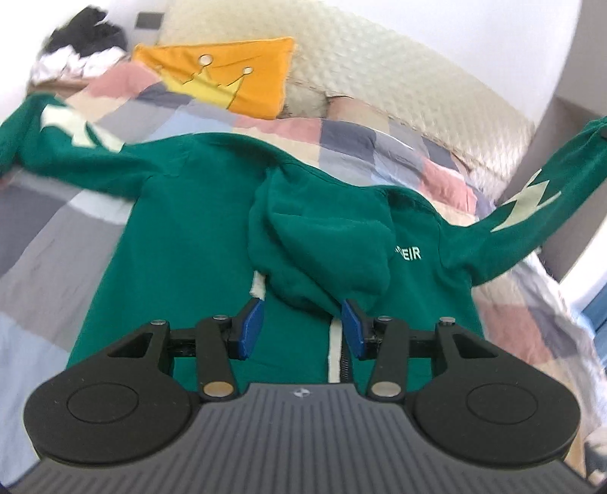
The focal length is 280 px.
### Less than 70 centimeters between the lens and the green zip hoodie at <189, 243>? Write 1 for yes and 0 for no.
1

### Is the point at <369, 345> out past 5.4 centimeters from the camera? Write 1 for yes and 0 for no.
1

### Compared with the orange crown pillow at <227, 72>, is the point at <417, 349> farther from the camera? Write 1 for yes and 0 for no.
0

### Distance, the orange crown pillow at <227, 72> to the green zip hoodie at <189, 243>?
Around 78.9 centimeters

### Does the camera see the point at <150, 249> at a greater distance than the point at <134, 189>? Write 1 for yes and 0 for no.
0

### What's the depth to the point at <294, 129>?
Around 77.5 centimeters

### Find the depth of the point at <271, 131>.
Around 72.7 centimeters

